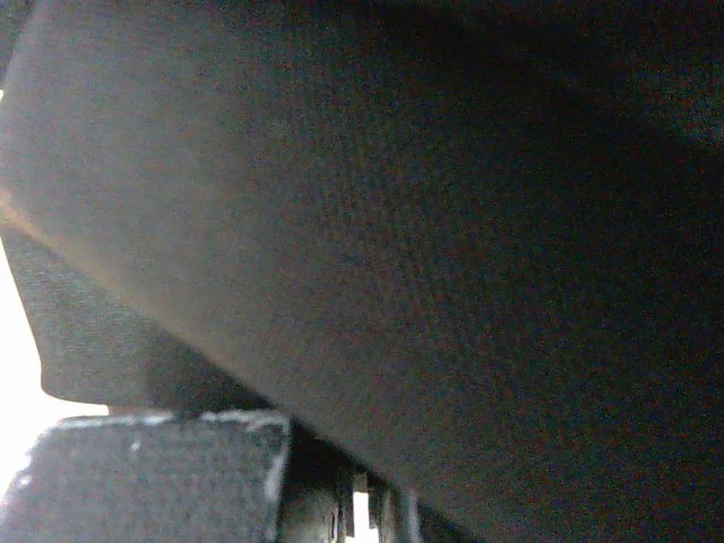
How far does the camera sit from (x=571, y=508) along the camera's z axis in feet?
0.10

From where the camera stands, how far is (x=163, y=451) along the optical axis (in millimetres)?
32

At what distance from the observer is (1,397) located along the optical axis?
0.27m

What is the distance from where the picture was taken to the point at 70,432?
0.109ft

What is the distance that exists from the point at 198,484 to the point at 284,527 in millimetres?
23

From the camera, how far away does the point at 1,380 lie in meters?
0.27

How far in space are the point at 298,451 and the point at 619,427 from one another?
29mm

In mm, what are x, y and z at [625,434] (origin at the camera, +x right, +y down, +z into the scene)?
(19, 12, 33)

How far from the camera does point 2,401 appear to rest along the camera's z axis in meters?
0.27

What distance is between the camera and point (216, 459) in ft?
0.10

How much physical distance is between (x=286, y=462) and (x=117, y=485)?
16 millimetres

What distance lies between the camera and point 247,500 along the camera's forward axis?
36mm

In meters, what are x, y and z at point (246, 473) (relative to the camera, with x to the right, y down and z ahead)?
(-0.010, 0.016, 0.036)

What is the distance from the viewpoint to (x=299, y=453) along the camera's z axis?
0.145 ft

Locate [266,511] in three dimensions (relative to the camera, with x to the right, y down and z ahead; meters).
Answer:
(-0.009, 0.022, 0.040)
